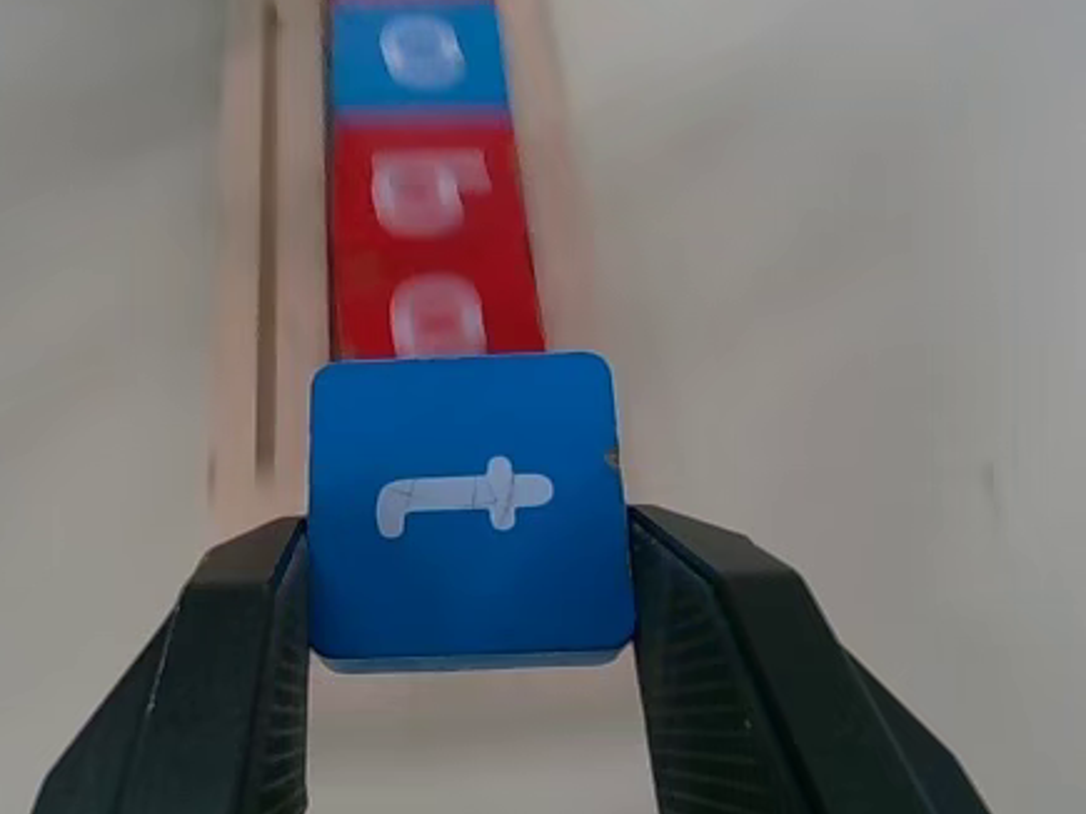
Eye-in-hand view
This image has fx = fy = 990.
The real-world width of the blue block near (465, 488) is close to 31 mm.
